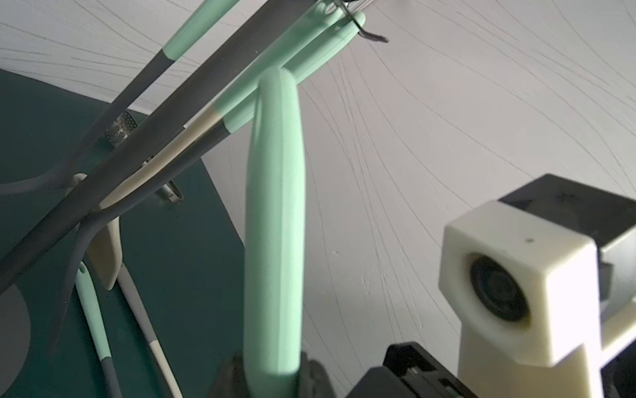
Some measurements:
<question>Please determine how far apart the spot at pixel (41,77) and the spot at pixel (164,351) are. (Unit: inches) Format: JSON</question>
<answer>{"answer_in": 16.7}</answer>
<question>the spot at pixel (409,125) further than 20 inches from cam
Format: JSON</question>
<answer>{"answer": true}</answer>
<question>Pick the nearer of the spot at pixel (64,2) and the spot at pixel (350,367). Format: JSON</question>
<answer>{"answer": "spot at pixel (64,2)"}</answer>
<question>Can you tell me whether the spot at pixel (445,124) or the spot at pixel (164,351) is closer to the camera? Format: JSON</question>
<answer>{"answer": "spot at pixel (164,351)"}</answer>
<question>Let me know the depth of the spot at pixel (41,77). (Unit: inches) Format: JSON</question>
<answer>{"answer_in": 21.9}</answer>
